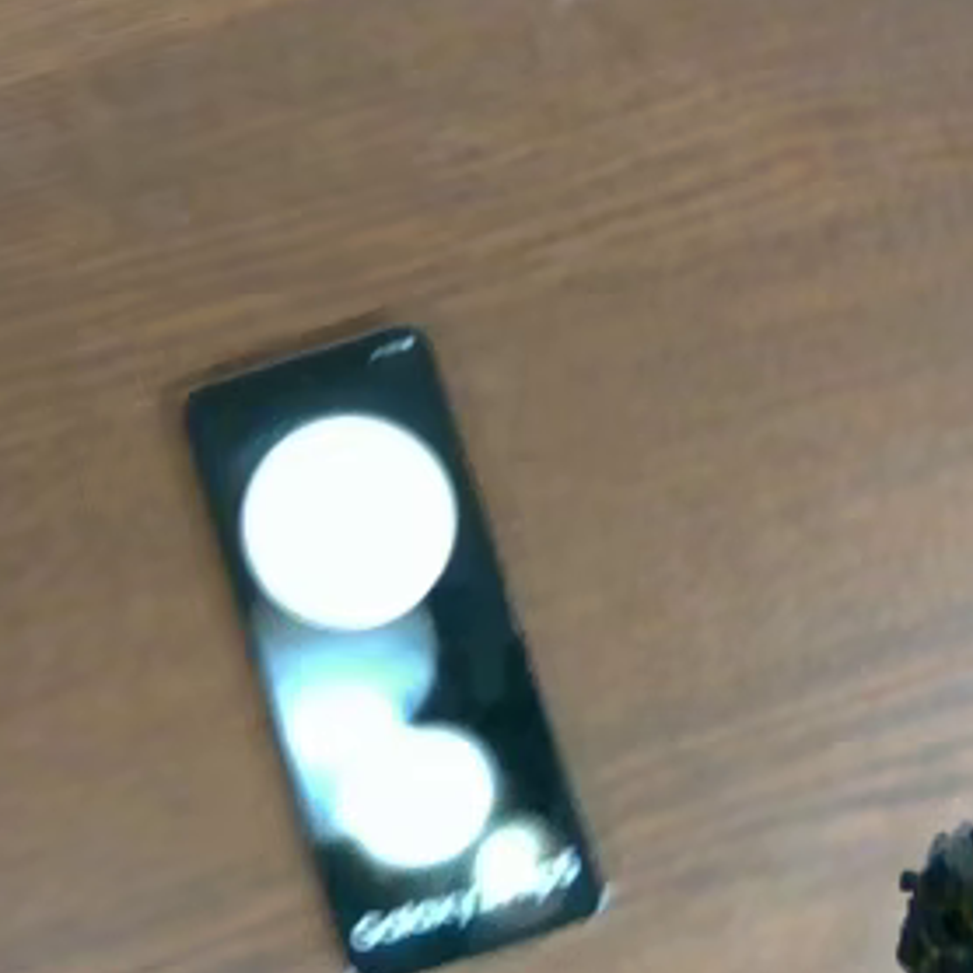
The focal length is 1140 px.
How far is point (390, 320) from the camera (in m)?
0.32
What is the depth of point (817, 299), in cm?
31.8
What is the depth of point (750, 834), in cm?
29.9
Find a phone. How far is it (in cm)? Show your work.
Pixel: (456, 862)
Endpoints: (292, 359), (483, 948)
Size in pixels = sqrt((483 - 292)^2 + (948 - 359)^2) = 619 px
Real size ≈ 16.3 cm
Distance = focal length * real size / size in pixels = 1140 * 16.3 / 619 = 30.0 cm
